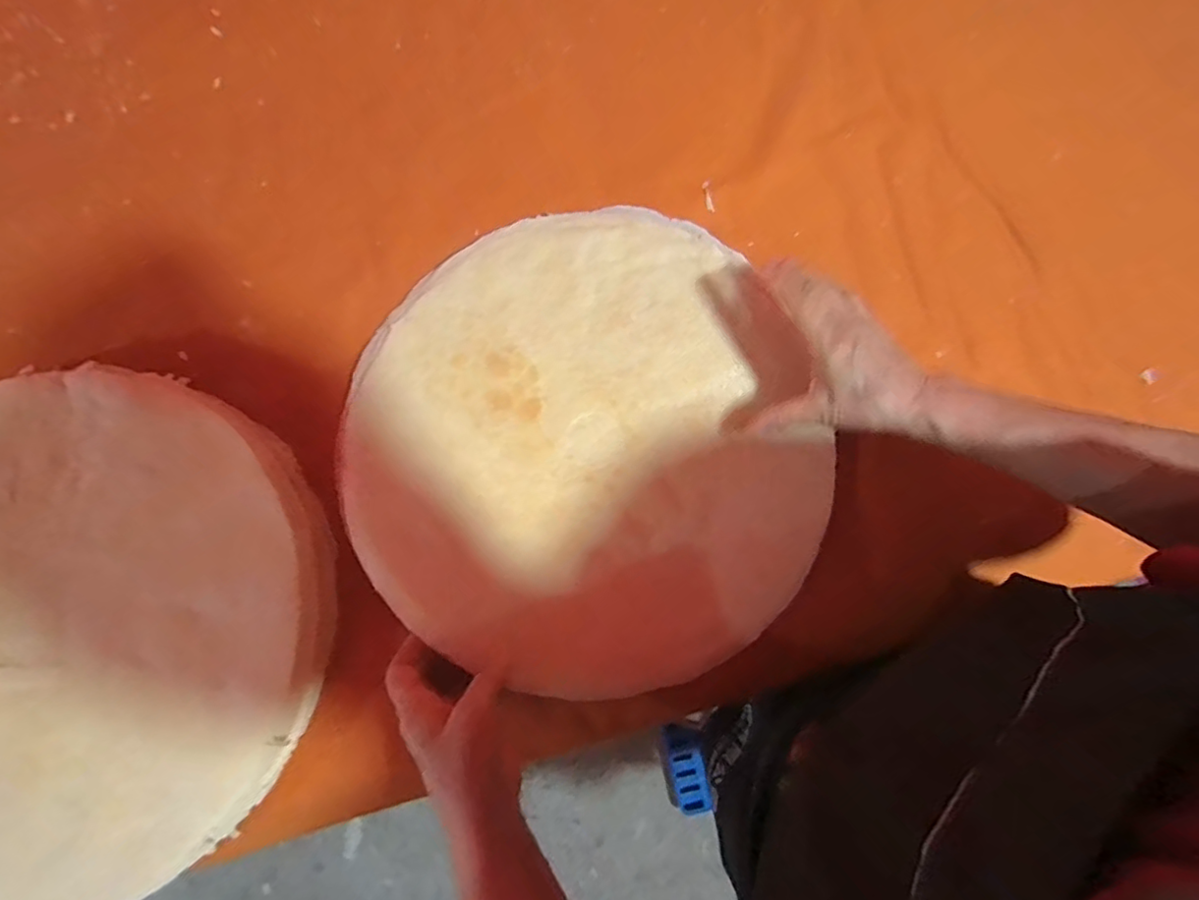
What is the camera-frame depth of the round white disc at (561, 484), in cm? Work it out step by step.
Opposite edges: (337, 453), (835, 453)
Actual span across the view: about 38.9 cm
Apparent span = 835 - 337 = 498 px
Focal length: about 560 px
Distance from the camera = focal length * actual span / apparent span = 560 * 38.9 / 498 = 43.7 cm
